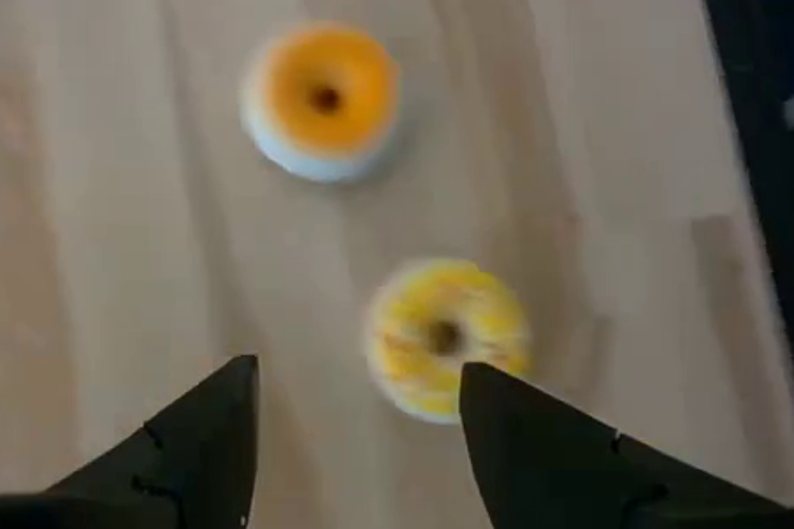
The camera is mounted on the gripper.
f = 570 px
Going straight from the orange mini donut at (320, 97) to the yellow mini donut at (445, 322) covers 3.1 inches.
Width-wise, the orange mini donut at (320, 97) comes in at 1.8 inches.
